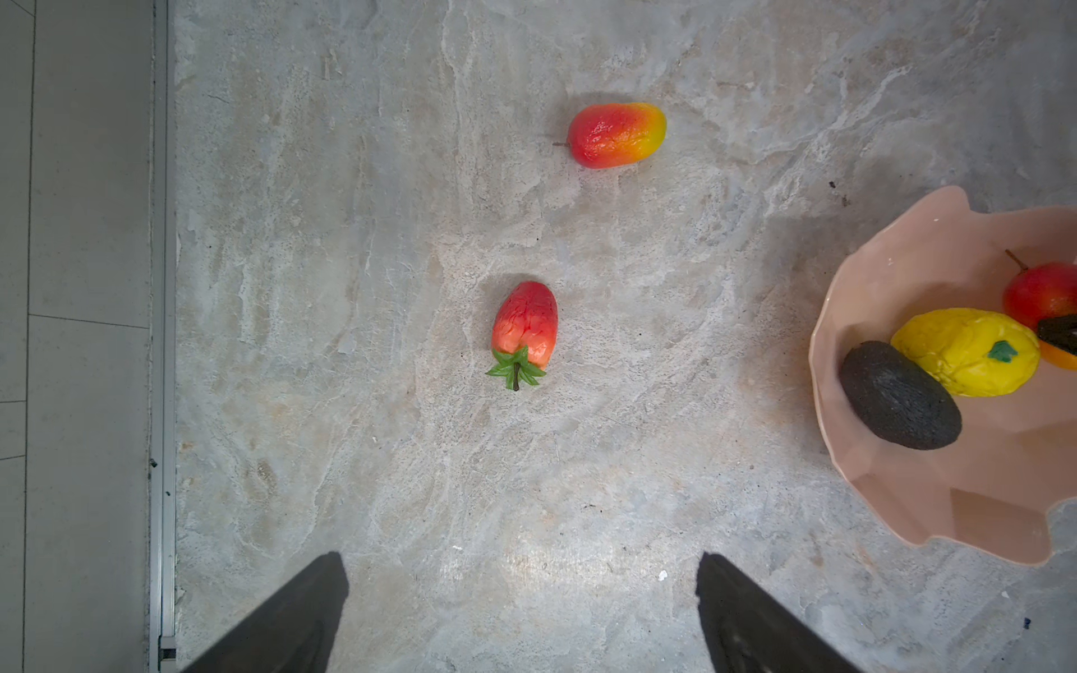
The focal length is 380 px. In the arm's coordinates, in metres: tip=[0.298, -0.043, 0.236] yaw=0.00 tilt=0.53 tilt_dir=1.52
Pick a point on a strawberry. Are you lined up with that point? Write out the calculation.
Strawberry: pixel (525, 323)
Going straight down, the gripper lands at: (512, 433)
Error right in the image ≈ 0.009 m
Error up in the image ≈ 0.081 m
Image right, in the arm's axes = (cos(yaw), sin(yaw)) = (cos(0.00), sin(0.00)) = (1.000, 0.000)
Image up, in the arm's axes = (-sin(yaw), cos(yaw)) = (0.000, 1.000)
Move = error right × image right + error up × image up = 0.009 × (1.000, 0.000) + 0.081 × (0.000, 1.000) = (0.009, 0.081) m
New position = tip + move = (0.298, -0.043) + (0.009, 0.081) = (0.307, 0.038) m
Distance to move = √(0.009² + 0.081²) = 0.081 m
Lined up (within 0.02 m)? 0.081 ≥ 0.02, so no
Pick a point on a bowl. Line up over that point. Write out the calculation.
Bowl: pixel (910, 260)
Going straight down, the gripper lands at: (512, 433)
Error right in the image ≈ 0.344 m
Error up in the image ≈ 0.136 m
Image right, in the arm's axes = (cos(yaw), sin(yaw)) = (cos(0.00), sin(0.00)) = (1.000, 0.000)
Image up, in the arm's axes = (-sin(yaw), cos(yaw)) = (0.000, 1.000)
Move = error right × image right + error up × image up = 0.344 × (1.000, 0.000) + 0.136 × (0.000, 1.000) = (0.344, 0.136) m
New position = tip + move = (0.298, -0.043) + (0.344, 0.136) = (0.642, 0.093) m
Distance to move = √(0.344² + 0.136²) = 0.370 m
Lined up to begin with (within 0.02 m)? 0.370 ≥ 0.02, so no
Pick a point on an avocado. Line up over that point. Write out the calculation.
Avocado: pixel (903, 402)
Going straight down, the gripper lands at: (512, 433)
Error right in the image ≈ 0.305 m
Error up in the image ≈ 0.023 m
Image right, in the arm's axes = (cos(yaw), sin(yaw)) = (cos(0.00), sin(0.00)) = (1.000, 0.000)
Image up, in the arm's axes = (-sin(yaw), cos(yaw)) = (0.000, 1.000)
Move = error right × image right + error up × image up = 0.305 × (1.000, 0.000) + 0.023 × (0.000, 1.000) = (0.305, 0.023) m
New position = tip + move = (0.298, -0.043) + (0.305, 0.023) = (0.603, -0.020) m
Distance to move = √(0.305² + 0.023²) = 0.306 m
Lined up to begin with (within 0.02 m)? 0.306 ≥ 0.02, so no
